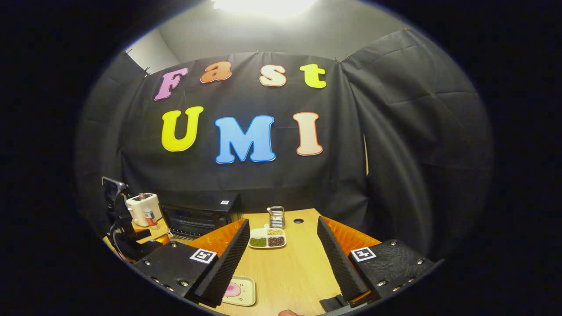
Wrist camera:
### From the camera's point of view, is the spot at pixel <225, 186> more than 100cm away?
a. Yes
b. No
b

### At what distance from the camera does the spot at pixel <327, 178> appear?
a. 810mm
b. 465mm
a

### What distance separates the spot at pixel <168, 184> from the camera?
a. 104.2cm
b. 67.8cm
b

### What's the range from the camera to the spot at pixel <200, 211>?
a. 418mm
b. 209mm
a

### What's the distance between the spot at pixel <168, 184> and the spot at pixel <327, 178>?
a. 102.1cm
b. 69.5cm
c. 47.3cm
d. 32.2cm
a

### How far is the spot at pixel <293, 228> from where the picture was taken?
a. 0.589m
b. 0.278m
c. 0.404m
a

